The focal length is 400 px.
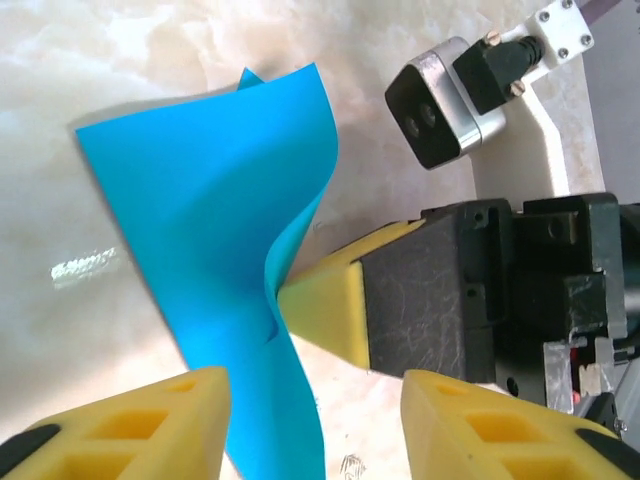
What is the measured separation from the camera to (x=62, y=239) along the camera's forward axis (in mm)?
119

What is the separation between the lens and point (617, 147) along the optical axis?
490 mm

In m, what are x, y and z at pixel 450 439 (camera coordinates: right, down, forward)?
(0.022, 0.031, 0.062)

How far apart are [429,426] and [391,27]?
220mm

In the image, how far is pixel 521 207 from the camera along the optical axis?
0.14 metres

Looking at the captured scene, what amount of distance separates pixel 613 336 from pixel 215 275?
12.6 cm

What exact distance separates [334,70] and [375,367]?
5.64 inches

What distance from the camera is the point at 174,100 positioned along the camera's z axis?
143 millimetres

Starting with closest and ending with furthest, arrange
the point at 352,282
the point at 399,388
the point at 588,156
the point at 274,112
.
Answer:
the point at 352,282 < the point at 274,112 < the point at 399,388 < the point at 588,156

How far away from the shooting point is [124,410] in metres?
0.07

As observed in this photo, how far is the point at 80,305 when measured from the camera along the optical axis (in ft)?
0.40

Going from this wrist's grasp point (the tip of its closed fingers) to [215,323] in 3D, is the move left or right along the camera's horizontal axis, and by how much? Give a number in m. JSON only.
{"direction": "left", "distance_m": 0.037}

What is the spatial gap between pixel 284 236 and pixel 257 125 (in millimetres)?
47

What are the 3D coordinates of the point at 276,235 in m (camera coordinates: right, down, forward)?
(-0.015, -0.003, 0.165)

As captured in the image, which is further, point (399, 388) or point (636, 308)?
point (399, 388)

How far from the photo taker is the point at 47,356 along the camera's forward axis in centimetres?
11.5

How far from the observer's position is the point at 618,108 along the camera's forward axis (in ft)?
1.58

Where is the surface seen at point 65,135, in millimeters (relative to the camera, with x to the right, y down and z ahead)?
(-77, -33, 121)

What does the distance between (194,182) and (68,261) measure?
1.91 inches

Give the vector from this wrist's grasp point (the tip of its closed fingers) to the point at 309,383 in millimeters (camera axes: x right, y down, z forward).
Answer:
(-3, 28, 80)

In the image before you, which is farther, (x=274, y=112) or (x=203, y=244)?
(x=274, y=112)

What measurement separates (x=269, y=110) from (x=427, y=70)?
0.217 ft

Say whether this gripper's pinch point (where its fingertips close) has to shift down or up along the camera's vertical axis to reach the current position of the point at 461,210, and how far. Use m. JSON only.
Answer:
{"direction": "up", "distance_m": 0.045}

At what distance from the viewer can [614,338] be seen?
4.22 inches

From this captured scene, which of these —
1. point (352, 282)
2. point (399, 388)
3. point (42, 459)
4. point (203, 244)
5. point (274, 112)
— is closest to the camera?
point (42, 459)

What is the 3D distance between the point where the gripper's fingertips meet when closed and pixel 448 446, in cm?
3.7

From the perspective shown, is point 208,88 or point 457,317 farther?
point 208,88
